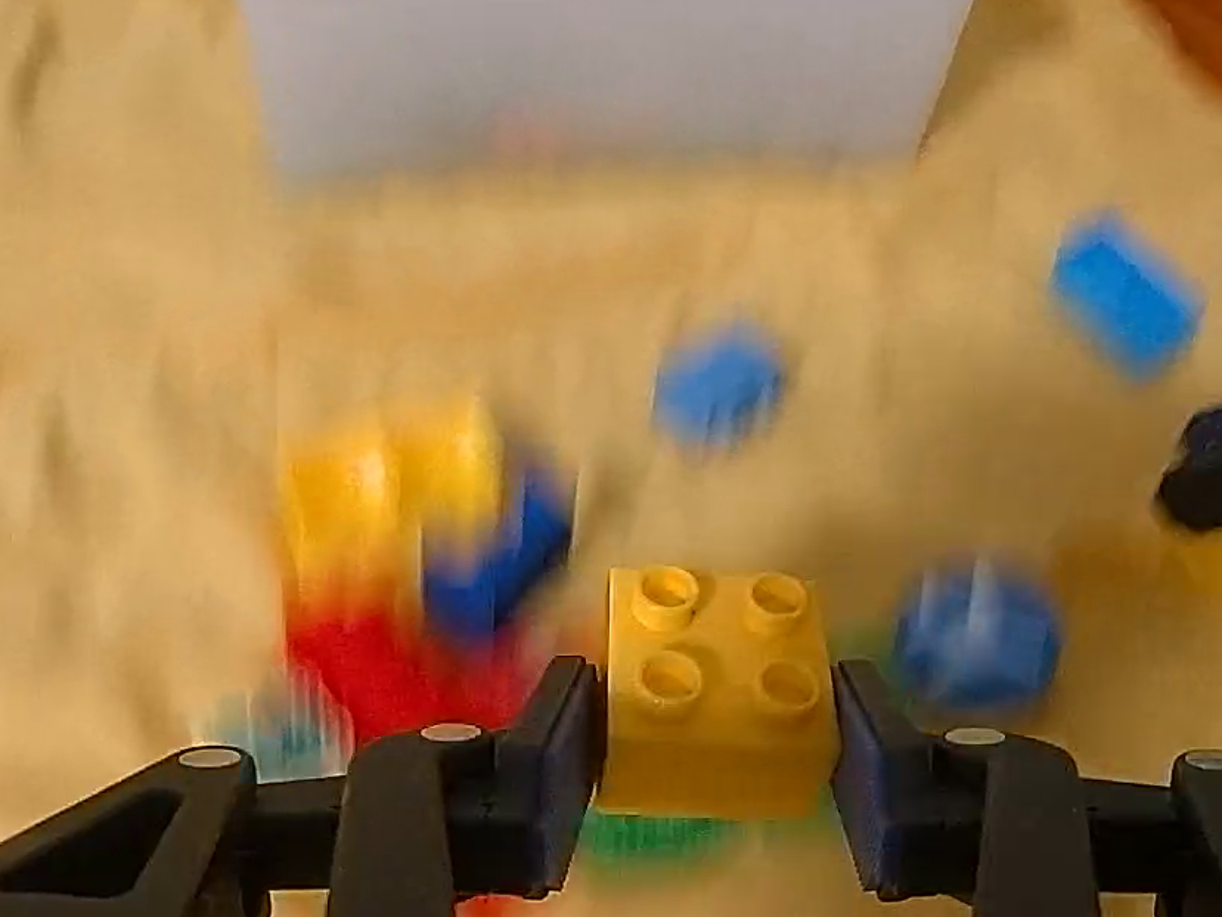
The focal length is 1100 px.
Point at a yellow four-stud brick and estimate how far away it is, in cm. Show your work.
Location: (716, 690)
Endpoints: (713, 821), (728, 573)
Apparent span = sqrt((728 - 713)**2 + (821 - 573)**2) = 248 px
Actual span ~ 3.2 cm
Depth = focal length * actual span / apparent span = 1100 * 3.2 / 248 = 14.2 cm
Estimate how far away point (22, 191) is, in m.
0.299
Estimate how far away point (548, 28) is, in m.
0.312
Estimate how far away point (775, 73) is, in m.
0.342
